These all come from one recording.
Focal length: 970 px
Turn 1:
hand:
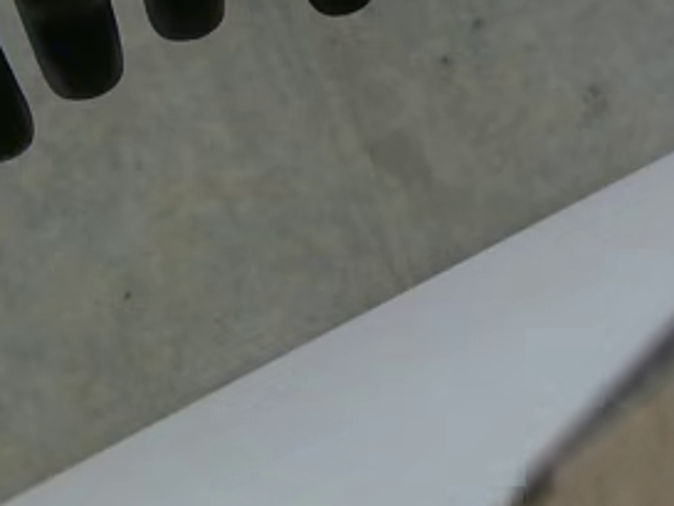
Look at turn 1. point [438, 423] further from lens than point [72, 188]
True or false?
false
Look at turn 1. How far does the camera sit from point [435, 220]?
~32.1 inches
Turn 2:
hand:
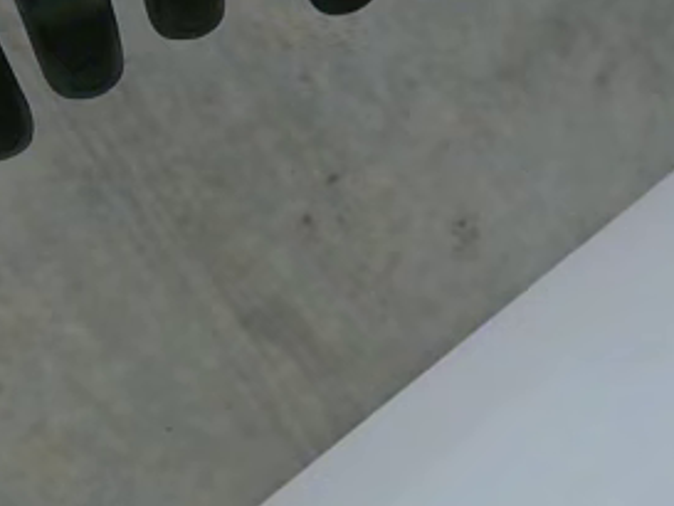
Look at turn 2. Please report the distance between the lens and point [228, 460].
~28.1 inches
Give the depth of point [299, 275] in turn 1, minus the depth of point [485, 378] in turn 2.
4.7 inches
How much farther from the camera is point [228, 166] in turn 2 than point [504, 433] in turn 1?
9.9 inches
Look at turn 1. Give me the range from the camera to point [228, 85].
~29.9 inches
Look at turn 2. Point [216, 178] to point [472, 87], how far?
~9.4 inches
